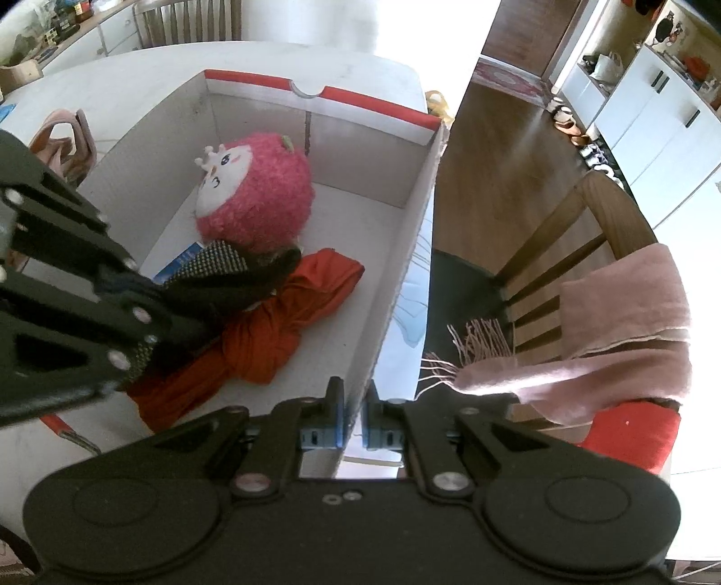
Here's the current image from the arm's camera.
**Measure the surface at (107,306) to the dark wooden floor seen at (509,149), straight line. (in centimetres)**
199.5 centimetres

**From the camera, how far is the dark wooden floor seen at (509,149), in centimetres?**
159.8 centimetres

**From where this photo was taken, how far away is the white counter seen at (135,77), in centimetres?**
38.7 centimetres

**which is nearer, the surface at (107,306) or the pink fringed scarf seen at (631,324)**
The surface at (107,306)

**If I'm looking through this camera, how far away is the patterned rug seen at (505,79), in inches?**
79.7 inches

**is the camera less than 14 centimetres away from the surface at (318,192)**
No

